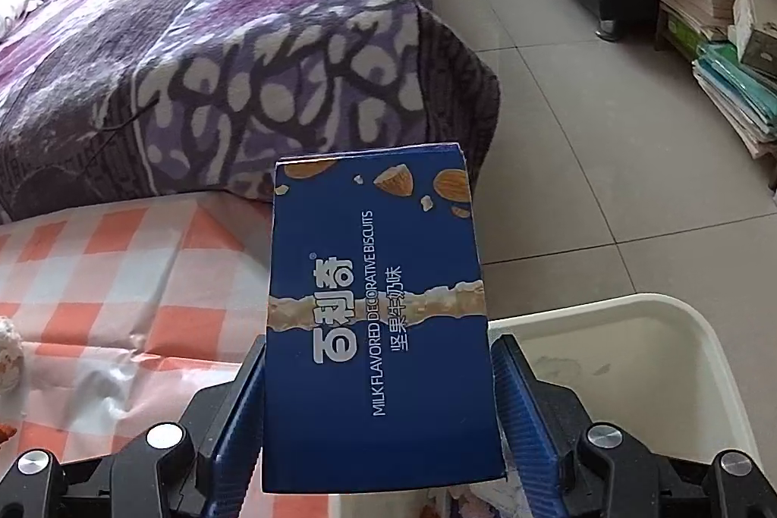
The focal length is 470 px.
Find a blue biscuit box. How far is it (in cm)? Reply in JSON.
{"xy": [381, 321], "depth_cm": 10.6}
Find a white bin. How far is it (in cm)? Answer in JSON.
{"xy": [718, 366], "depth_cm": 20.5}
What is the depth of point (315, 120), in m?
0.38
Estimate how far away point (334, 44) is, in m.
0.37
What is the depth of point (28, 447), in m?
0.24
